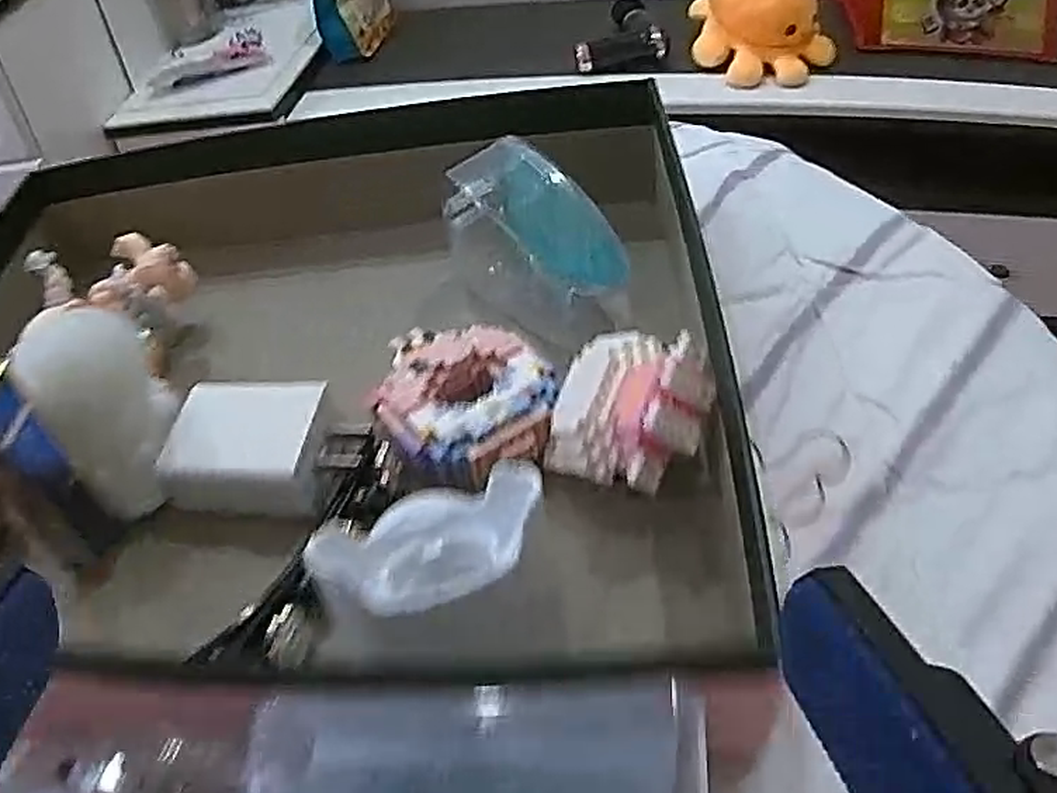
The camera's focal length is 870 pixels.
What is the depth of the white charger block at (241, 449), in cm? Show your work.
Real span ≈ 4.2 cm
Edges: (241, 383), (241, 515)
Apparent span = 515 − 383 = 132 px
Distance from the camera = focal length × real span ÷ apparent span = 870 × 4.2 ÷ 132 = 27.7 cm
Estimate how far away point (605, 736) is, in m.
0.141
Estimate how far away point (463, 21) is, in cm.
131.6
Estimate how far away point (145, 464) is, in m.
0.260
